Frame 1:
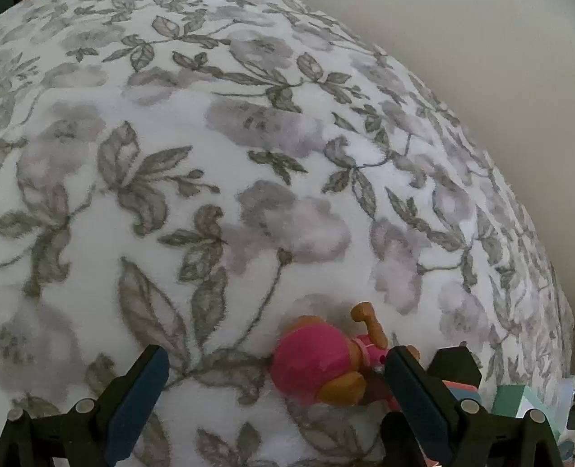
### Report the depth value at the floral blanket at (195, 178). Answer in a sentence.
From where the picture was taken, the floral blanket at (195, 178) is about 14.6 centimeters away.

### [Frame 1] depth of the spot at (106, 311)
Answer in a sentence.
The spot at (106, 311) is at a depth of 10.4 centimeters.

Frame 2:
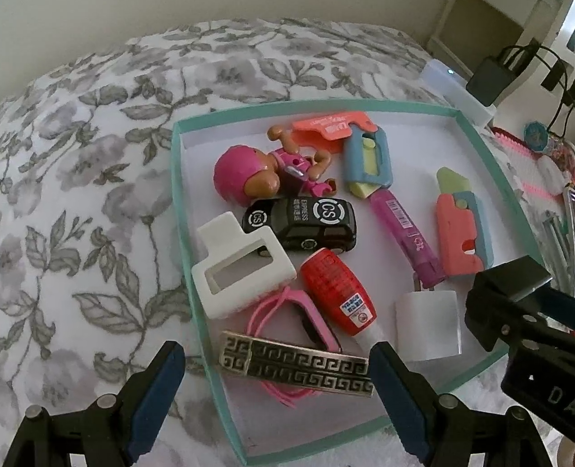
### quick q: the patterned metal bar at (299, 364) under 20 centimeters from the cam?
Yes.

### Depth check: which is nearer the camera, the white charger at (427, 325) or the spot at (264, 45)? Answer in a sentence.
Of the two, the white charger at (427, 325) and the spot at (264, 45), the one nearest the camera is the white charger at (427, 325).

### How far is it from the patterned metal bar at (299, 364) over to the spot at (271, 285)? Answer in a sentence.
The real-world distance between the patterned metal bar at (299, 364) and the spot at (271, 285) is approximately 4.2 centimeters.

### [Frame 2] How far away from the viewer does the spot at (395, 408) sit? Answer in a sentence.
In camera coordinates, the spot at (395, 408) has a depth of 7.1 centimeters.

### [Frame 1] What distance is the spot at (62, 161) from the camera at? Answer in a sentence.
The distance from the camera to the spot at (62, 161) is 11.9 centimeters.

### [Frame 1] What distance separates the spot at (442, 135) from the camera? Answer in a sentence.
From the lens, the spot at (442, 135) is about 27.4 centimeters away.

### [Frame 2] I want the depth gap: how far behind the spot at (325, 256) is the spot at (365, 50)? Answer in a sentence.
The spot at (365, 50) sits deeper in the scene than the spot at (325, 256), by 16.9 centimeters.

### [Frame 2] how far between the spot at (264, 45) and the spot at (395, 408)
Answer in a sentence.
The real-world distance between the spot at (264, 45) and the spot at (395, 408) is approximately 38.8 centimeters.

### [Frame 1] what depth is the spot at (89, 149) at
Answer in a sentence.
The estimated depth of the spot at (89, 149) from the camera is 12.8 centimeters.

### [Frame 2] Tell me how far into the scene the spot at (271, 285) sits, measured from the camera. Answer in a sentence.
In camera coordinates, the spot at (271, 285) has a depth of 13.7 centimeters.

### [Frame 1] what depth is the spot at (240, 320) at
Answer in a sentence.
The spot at (240, 320) has a depth from the camera of 12.7 centimeters.

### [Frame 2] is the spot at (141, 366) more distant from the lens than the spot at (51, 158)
No.

